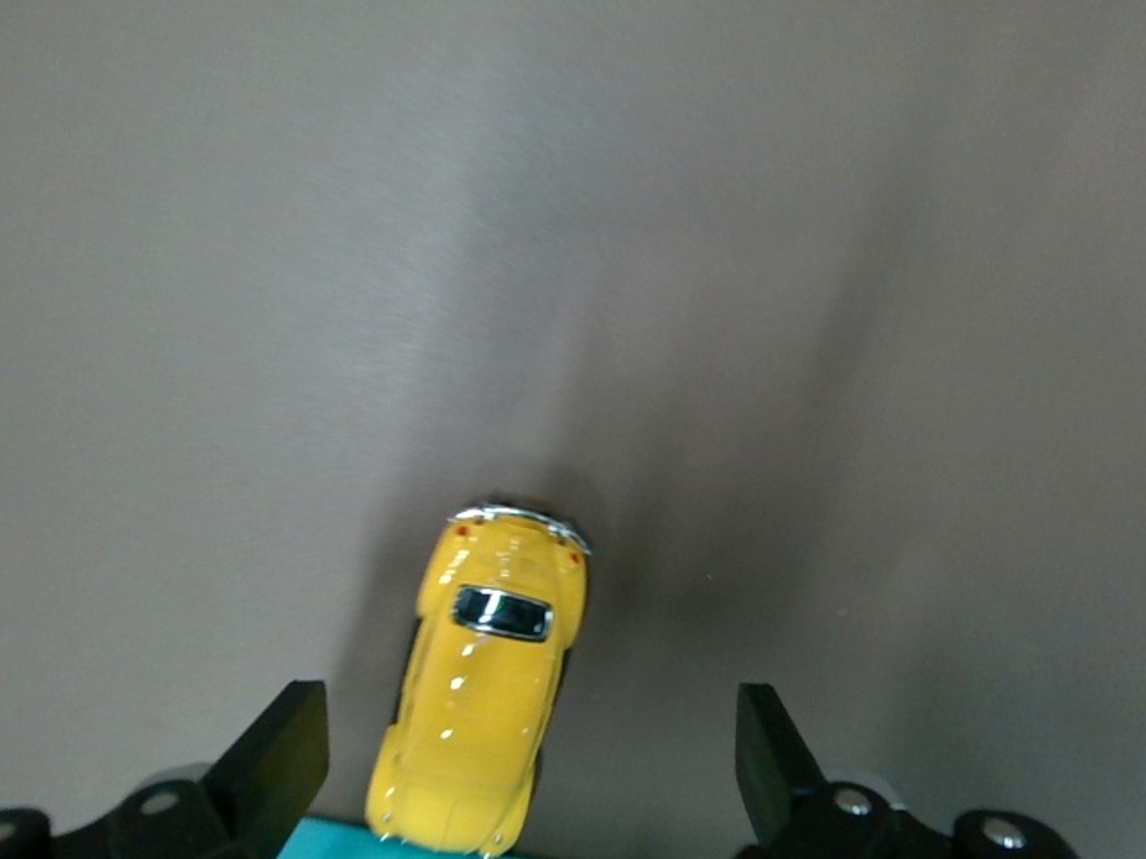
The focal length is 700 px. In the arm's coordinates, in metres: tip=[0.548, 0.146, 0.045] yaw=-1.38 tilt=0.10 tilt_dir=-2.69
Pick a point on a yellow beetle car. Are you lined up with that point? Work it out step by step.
Yellow beetle car: at (504, 586)
Spot straight below the gripper: (535, 691)
Gap right in the image ≈ -0.007 m
Gap up in the image ≈ 0.025 m
Image right, in the arm's axes = (cos(yaw), sin(yaw)) = (cos(-1.38), sin(-1.38)) = (0.190, -0.982)
Image up, in the arm's axes = (-sin(yaw), cos(yaw)) = (0.982, 0.190)
Move = gap right × image right + gap up × image up = -0.007 × (0.190, -0.982) + 0.025 × (0.982, 0.190) = (0.023, 0.012) m
Goal = tip + move = (0.548, 0.146) + (0.023, 0.012) = (0.571, 0.158) m
Length of the move = √(0.023² + 0.012²) = 0.026 m
Lined up (within 0.02 m)? 0.026 ≥ 0.02, so no
